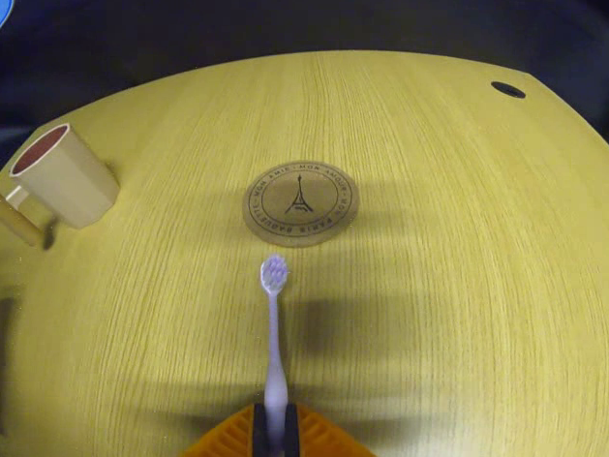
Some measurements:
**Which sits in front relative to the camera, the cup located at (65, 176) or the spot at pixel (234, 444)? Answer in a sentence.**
Between the cup located at (65, 176) and the spot at pixel (234, 444), the one closer to the camera is the spot at pixel (234, 444).

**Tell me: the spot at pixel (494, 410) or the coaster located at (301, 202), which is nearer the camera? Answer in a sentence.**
Of the spot at pixel (494, 410) and the coaster located at (301, 202), nearest the camera position is the spot at pixel (494, 410).

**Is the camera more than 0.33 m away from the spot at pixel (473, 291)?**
nope

